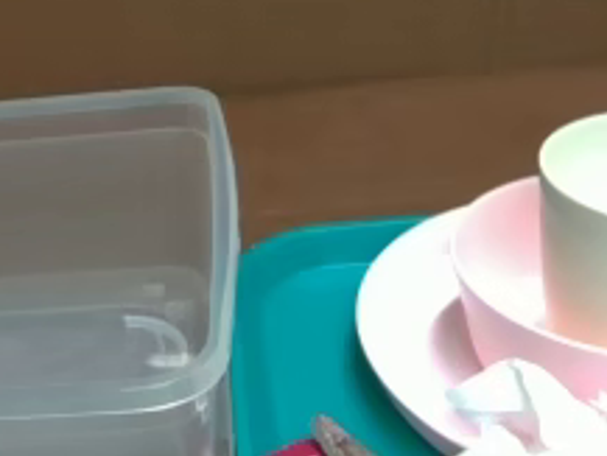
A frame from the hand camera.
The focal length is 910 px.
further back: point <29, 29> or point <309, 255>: Point <29, 29>.
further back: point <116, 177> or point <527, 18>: Point <527, 18>.
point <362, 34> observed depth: 60.2 centimeters.
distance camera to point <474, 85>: 61.0 centimeters.
